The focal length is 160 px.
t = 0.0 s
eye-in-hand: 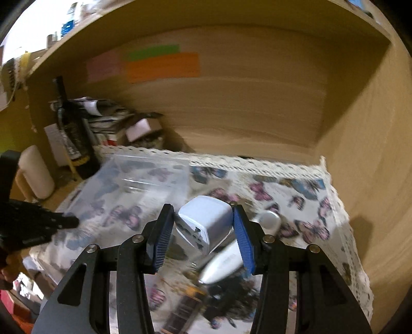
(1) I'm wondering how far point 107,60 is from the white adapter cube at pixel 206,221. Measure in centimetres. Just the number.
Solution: 50.3
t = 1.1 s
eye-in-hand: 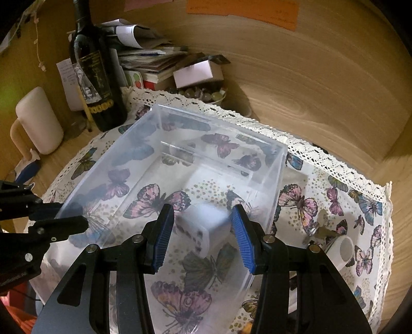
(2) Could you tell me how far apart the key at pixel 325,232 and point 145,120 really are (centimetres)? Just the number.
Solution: 27.6
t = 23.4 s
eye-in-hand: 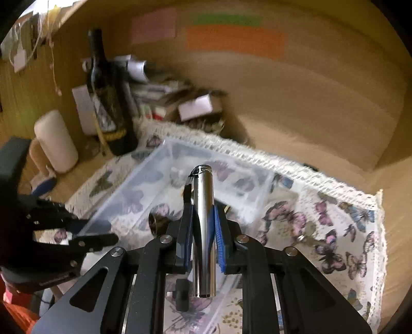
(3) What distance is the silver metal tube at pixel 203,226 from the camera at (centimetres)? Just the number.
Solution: 10.2
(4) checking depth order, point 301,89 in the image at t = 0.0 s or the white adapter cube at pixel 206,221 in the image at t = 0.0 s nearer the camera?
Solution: white adapter cube at pixel 206,221 in the image at t = 0.0 s
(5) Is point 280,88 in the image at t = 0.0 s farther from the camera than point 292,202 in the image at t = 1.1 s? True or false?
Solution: true
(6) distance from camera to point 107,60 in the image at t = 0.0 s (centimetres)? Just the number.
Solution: 32.0
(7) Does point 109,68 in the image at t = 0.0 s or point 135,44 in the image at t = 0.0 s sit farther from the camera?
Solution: point 109,68 in the image at t = 0.0 s
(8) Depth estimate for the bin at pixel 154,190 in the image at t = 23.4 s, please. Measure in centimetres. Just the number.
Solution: 25.4
